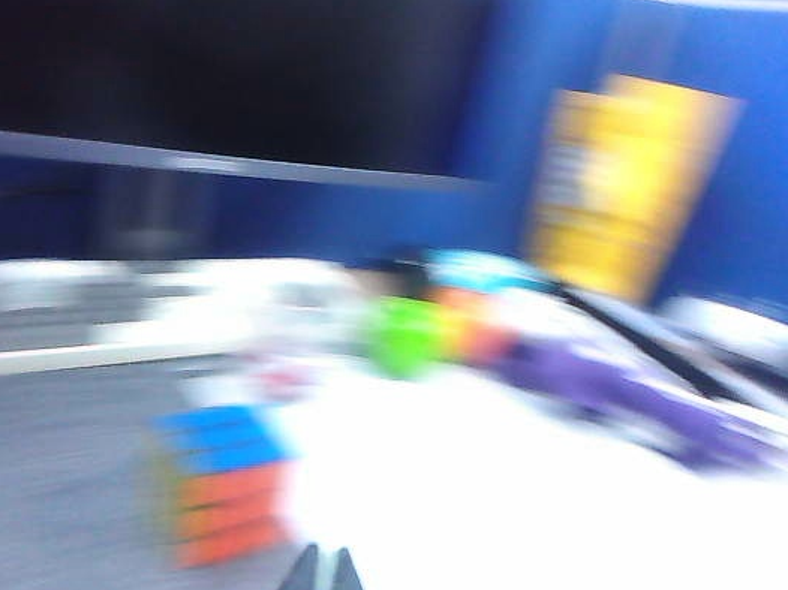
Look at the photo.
Measured only along the gripper's pointing direction, how far away from the fingertips is the cube at [223, 482] (m)? No need to be exact.
0.18 m
left/right distance from the fingertips to the cube at [223, 482]
Report lengths in m. No need to be exact.
0.08 m to the left
